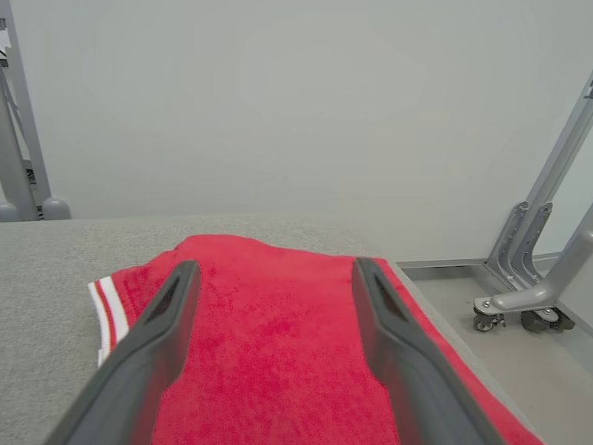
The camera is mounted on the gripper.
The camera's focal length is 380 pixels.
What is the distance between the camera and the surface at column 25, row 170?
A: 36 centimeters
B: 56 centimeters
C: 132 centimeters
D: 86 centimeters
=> B: 56 centimeters
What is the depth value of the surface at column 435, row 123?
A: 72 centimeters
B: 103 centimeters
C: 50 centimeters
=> A: 72 centimeters
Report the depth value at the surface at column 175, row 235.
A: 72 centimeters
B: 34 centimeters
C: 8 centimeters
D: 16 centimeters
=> B: 34 centimeters
